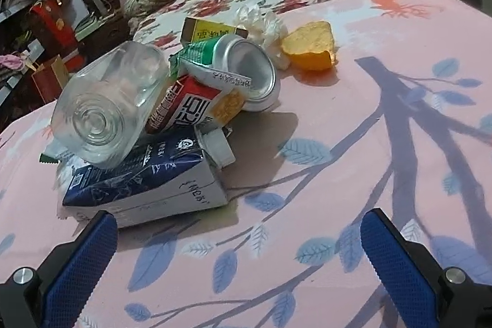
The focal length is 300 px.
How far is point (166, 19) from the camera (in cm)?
106.8
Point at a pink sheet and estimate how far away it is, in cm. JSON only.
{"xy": [243, 324], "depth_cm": 14.6}
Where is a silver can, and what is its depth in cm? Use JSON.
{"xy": [235, 54], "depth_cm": 22.0}
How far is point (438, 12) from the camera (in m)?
0.33
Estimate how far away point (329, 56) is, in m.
0.28
